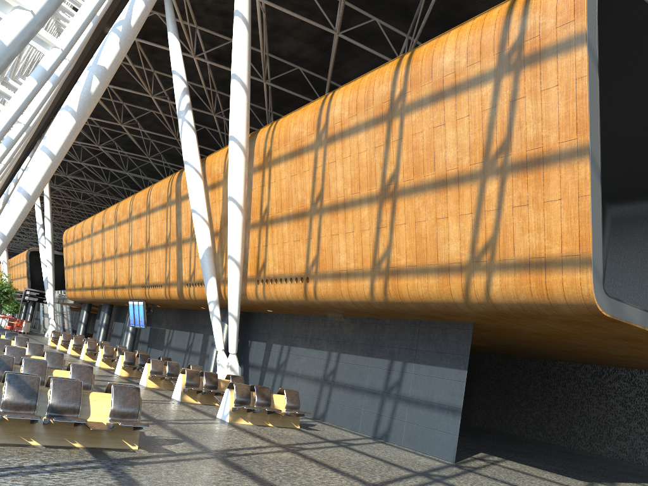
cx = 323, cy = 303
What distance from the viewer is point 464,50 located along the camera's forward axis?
9845 millimetres

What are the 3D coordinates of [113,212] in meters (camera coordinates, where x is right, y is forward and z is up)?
(-11.10, 29.42, 4.81)

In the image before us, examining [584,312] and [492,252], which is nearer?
[584,312]

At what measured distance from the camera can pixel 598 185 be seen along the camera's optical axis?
8.25m

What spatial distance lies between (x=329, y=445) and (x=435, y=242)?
15.1 ft

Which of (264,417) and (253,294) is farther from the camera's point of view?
(253,294)

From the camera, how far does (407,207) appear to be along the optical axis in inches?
442

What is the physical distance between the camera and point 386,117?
11576mm

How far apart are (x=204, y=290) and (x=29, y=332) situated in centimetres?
3486

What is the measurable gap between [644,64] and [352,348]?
30.3 ft

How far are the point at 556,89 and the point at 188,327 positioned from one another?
65.6 ft

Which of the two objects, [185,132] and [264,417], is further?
[185,132]

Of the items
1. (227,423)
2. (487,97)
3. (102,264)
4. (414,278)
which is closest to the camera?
(487,97)

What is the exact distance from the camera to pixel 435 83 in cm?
1043

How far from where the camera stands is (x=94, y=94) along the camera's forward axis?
13.7 metres

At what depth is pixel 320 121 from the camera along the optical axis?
13.5 metres

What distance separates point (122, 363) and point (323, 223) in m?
10.4

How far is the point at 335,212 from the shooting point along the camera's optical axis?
13.3 metres

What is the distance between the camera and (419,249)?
36.2ft

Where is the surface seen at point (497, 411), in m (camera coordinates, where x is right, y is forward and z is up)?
(7.37, 23.66, -4.58)

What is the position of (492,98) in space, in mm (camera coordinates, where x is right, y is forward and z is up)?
(2835, 9413, 3462)

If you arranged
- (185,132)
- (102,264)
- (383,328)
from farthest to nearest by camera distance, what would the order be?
(102,264), (185,132), (383,328)

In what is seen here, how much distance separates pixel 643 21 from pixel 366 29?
19.9 meters
